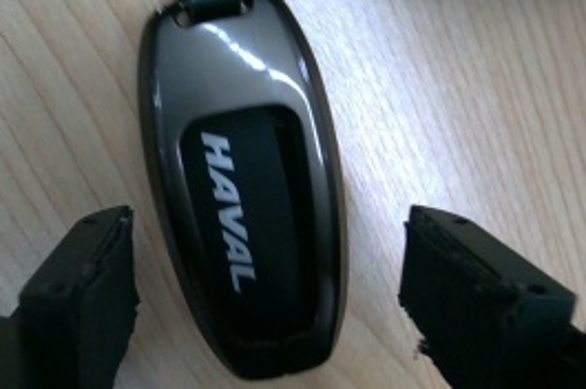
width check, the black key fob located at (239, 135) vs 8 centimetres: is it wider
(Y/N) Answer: N
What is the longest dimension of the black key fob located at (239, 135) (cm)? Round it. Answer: 8 centimetres
